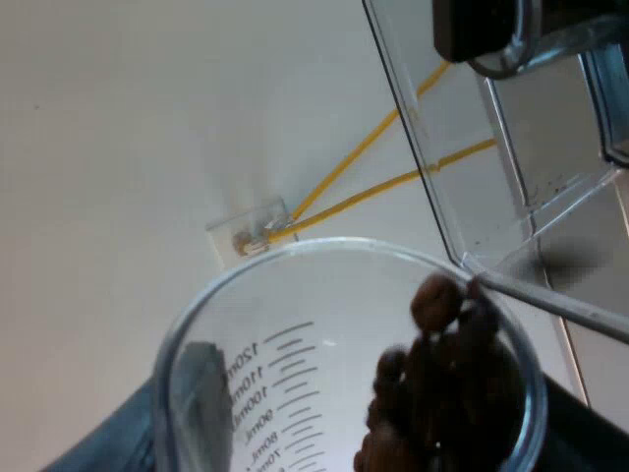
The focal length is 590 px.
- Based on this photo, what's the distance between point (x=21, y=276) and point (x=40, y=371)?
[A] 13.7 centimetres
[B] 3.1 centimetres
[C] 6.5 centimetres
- [A] 13.7 centimetres
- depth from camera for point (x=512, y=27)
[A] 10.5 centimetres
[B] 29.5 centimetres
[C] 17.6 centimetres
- [A] 10.5 centimetres
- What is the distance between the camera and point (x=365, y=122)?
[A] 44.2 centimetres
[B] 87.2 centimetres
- [B] 87.2 centimetres
